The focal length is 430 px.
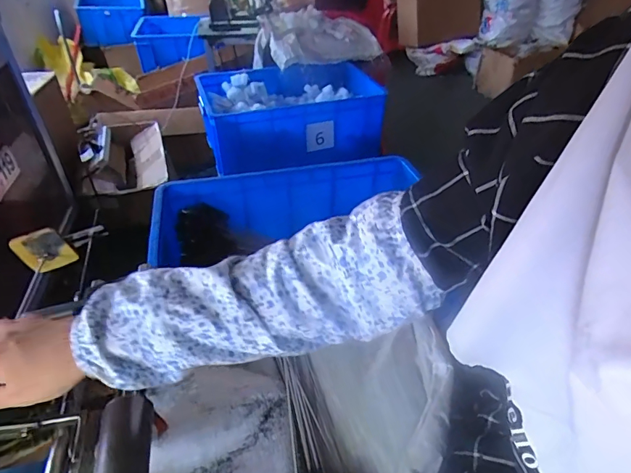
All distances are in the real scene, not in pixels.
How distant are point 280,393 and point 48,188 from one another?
1.188 metres

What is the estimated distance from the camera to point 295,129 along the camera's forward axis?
139.6cm

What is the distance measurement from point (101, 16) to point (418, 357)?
8.432ft

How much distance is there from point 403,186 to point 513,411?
0.885 metres

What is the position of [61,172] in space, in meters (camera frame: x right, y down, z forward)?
(-0.802, -0.203, 1.342)

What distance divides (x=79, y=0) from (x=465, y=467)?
2.817 meters

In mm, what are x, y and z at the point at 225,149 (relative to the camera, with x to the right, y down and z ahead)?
(-291, -280, 1372)

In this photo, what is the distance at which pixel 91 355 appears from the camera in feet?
1.048

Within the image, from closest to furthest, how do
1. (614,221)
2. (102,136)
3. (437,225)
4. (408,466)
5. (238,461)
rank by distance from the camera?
(614,221) → (437,225) → (408,466) → (238,461) → (102,136)

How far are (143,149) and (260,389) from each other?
1396 mm

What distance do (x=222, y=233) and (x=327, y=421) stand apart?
0.560 m

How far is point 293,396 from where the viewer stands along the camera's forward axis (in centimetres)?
48.7

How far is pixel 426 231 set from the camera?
0.921 ft

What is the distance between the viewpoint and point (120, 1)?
241.7 cm

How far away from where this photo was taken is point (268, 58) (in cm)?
180.3

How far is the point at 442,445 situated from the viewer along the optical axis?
0.399 meters

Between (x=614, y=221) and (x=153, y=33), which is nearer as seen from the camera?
(x=614, y=221)

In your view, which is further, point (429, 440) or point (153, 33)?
point (153, 33)

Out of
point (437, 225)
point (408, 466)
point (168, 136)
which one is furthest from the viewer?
point (168, 136)

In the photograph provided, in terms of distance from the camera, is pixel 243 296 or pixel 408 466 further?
pixel 408 466

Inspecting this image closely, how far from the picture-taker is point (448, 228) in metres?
0.279

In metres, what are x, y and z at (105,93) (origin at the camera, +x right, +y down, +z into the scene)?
(-0.855, -0.584, 1.732)

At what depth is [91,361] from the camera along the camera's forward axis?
321mm
